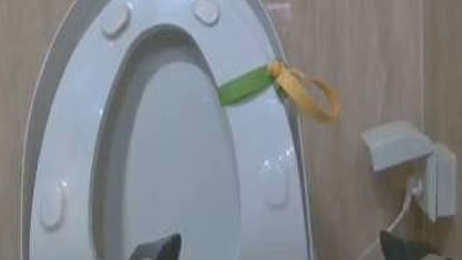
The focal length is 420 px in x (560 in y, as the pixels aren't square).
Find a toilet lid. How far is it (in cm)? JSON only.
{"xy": [138, 157], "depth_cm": 62.1}
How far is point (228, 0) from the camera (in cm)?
59.5
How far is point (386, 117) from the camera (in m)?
0.92
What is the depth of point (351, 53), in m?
0.90
